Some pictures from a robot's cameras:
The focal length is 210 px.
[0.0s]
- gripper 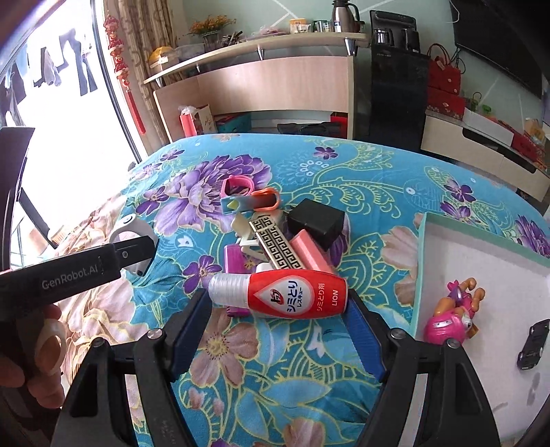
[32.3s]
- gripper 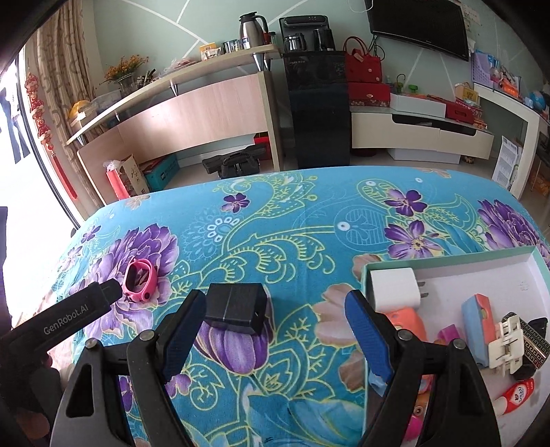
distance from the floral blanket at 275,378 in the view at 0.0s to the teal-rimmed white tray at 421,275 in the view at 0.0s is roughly 144 millimeters
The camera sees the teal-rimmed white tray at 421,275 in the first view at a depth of 142 millimeters.
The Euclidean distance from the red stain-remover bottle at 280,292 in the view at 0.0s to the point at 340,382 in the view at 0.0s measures 96 millimeters.
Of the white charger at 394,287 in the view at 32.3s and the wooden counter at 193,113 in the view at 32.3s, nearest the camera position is the white charger.
